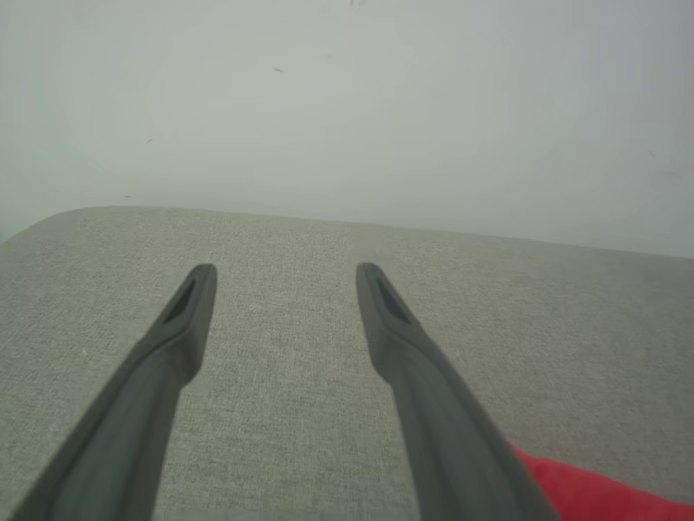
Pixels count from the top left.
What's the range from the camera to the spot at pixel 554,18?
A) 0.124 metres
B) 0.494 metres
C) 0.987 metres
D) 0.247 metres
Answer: B)
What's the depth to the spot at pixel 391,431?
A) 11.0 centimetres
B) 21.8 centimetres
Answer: B)
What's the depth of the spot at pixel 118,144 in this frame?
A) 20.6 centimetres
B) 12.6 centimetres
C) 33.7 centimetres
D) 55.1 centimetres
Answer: D)
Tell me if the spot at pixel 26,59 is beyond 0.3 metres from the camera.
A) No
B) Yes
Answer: B)
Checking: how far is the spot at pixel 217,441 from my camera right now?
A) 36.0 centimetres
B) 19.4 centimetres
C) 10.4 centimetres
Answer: B)
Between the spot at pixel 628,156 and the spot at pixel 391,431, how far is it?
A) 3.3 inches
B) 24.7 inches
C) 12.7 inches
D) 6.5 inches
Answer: B)
